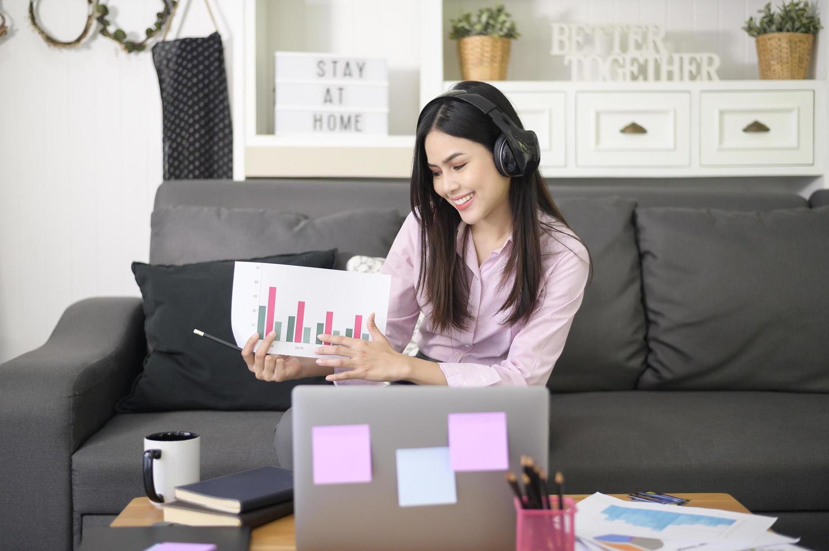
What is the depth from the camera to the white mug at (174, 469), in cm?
106.6
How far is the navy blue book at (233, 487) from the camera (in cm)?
102.8
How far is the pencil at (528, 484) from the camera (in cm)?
79.6
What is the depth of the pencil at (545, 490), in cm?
79.4
